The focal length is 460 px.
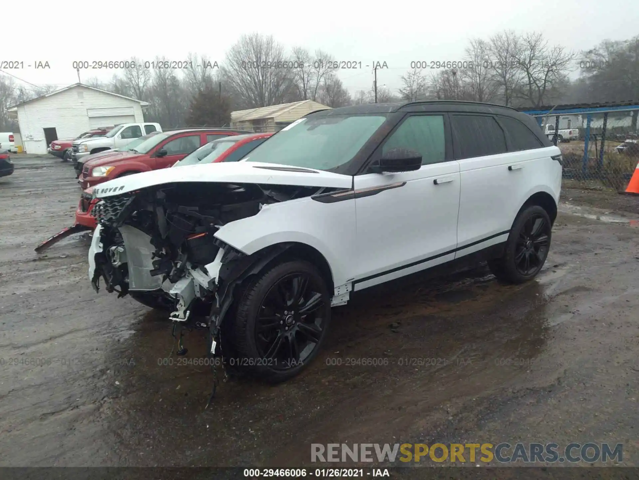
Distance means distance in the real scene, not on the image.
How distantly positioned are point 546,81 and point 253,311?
3836cm

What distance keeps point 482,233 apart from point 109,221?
3.25m

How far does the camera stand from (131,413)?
2994 millimetres

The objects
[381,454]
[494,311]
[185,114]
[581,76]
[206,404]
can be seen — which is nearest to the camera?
[381,454]

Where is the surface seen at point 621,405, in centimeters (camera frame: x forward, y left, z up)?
(293, -192, -105)

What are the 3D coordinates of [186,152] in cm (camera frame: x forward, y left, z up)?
(1048, 303, 199)

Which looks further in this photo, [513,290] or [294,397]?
[513,290]

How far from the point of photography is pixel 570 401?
117 inches

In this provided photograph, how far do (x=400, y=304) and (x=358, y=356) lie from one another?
1.15 metres

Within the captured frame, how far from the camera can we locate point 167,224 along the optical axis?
10.1 feet

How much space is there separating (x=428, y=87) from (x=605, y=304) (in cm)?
3285

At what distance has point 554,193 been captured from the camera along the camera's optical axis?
5.14m

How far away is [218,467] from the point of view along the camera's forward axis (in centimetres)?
251

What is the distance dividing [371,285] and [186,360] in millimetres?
1577

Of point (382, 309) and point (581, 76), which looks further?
point (581, 76)

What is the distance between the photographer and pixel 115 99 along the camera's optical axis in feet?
130

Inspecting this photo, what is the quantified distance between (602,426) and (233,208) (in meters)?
2.66

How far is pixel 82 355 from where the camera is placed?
3.76m

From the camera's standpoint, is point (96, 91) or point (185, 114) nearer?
point (96, 91)

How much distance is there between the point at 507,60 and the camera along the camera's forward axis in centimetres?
3541

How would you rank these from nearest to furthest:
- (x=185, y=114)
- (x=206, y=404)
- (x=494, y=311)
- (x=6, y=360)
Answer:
(x=206, y=404), (x=6, y=360), (x=494, y=311), (x=185, y=114)

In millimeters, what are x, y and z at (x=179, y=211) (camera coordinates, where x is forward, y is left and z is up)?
(3053, 925, 189)

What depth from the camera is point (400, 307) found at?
457 cm
